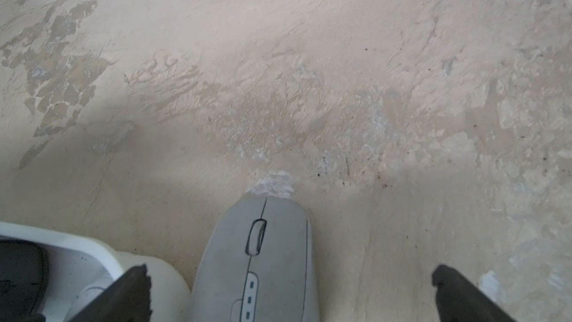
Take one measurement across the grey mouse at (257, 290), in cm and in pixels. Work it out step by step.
Actual size ≈ 6.3 cm
Edge pixels: (192, 290), (316, 290)
Size in pixels = 316 - 192 = 124 px
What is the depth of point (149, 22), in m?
0.290
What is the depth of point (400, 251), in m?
0.165
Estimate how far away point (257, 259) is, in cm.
15.1
